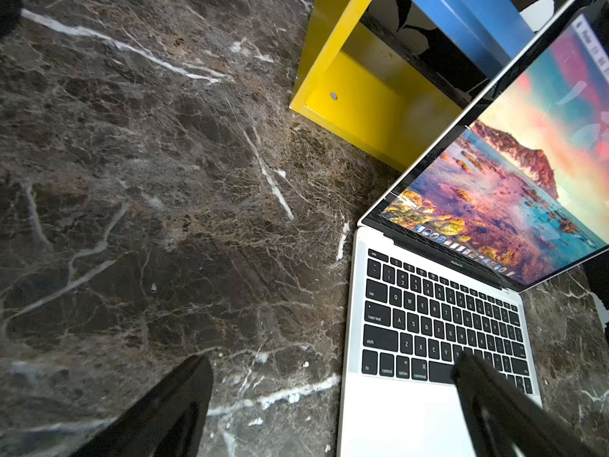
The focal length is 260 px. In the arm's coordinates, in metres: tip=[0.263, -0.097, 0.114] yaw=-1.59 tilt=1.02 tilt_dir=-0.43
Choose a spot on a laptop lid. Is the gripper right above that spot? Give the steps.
Laptop lid: pixel (559, 167)
Where the gripper would land: (250, 358)
Offset right in the picture: about 0.198 m
Offset up in the picture: about 0.134 m
Picture right, in the arm's axes = (cos(yaw), sin(yaw)) = (cos(-1.59), sin(-1.59)) = (-0.019, -1.000)
Picture up, in the arm's axes = (-sin(yaw), cos(yaw)) = (1.000, -0.019)
Move = offset right * picture right + offset up * picture up = 0.198 * (-0.019, -1.000) + 0.134 * (1.000, -0.019) = (0.130, -0.201) m
New position = tip + move = (0.263, -0.097) + (0.130, -0.201) = (0.393, -0.298) m
Distance to move = sqrt(0.130^2 + (-0.201)^2) = 0.239 m
Lined up (within 0.02 m)? 0.239 >= 0.02, so no
